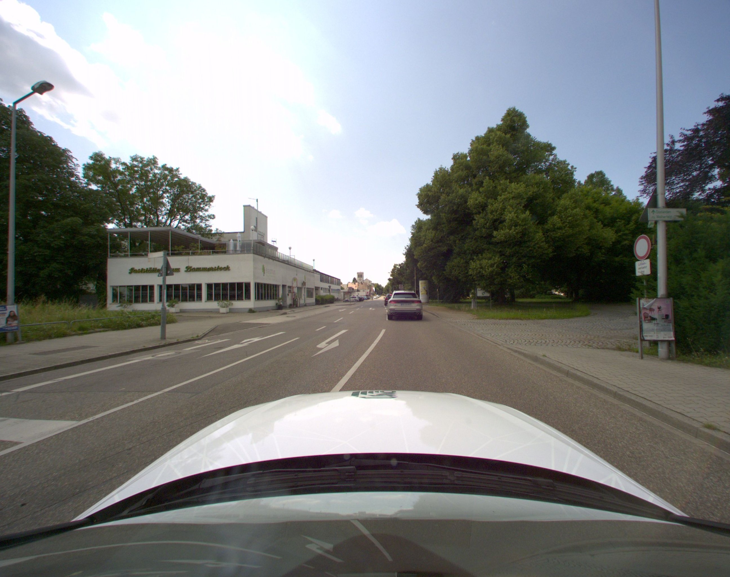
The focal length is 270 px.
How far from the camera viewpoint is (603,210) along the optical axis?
25517 mm

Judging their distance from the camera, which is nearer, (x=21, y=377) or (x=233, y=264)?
(x=21, y=377)

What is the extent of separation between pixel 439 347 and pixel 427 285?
3765 cm

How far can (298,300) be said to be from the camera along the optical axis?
33.6 m

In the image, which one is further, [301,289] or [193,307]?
[301,289]

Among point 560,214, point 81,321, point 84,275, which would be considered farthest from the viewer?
point 84,275

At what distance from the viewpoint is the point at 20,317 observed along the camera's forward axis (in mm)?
9354

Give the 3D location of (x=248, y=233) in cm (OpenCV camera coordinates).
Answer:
(-2171, -940, 4862)

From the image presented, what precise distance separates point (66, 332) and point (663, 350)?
18.9 meters

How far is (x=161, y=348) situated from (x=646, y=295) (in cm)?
1359

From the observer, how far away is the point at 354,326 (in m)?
12.7

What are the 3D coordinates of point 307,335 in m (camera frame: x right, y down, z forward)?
(-2.35, 1.80, 10.28)

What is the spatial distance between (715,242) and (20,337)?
20.1 m

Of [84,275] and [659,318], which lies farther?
[84,275]

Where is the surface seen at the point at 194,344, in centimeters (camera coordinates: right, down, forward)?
(-616, 198, 957)

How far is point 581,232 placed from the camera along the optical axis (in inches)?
737

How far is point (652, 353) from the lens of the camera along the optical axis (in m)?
6.11

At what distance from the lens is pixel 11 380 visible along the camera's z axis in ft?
18.5

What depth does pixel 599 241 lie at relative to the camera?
2036 cm

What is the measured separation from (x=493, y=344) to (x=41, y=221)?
1405 inches

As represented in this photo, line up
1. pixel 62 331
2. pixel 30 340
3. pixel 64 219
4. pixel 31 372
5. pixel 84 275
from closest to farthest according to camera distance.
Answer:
pixel 31 372
pixel 30 340
pixel 62 331
pixel 64 219
pixel 84 275

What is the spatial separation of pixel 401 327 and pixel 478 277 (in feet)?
34.7

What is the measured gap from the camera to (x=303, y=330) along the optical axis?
40.2 feet
